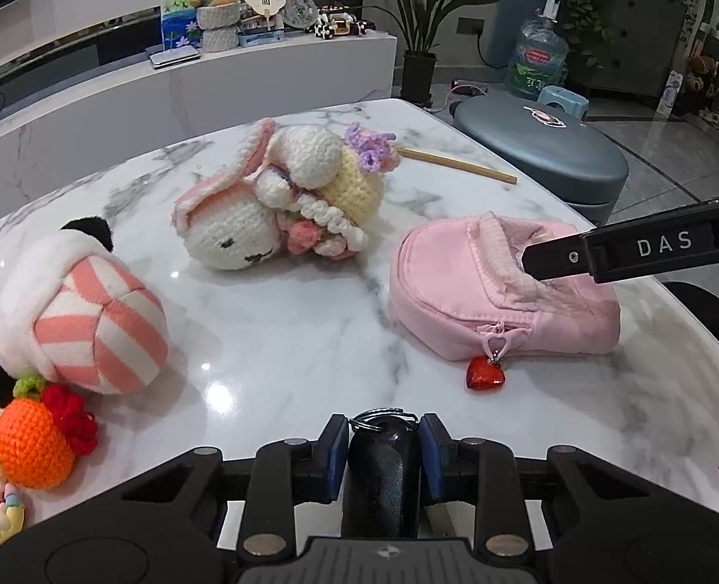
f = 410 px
* **closest to lens, the marble table at [286, 339] or point [615, 186]:** the marble table at [286, 339]
* **the red heart charm at [486, 373] distance from lens:** 0.188 m
* **point [123, 125] distance to camera:** 1.002 m
* **measured depth of point [639, 272]:** 0.129 m
* **larger camera distance the black key fob at [381, 474] or point [436, 516]:** point [436, 516]
* **which farther point [455, 26] vs point [629, 198]:** point [455, 26]
* **viewer distance to point [433, 283]:** 0.195 m
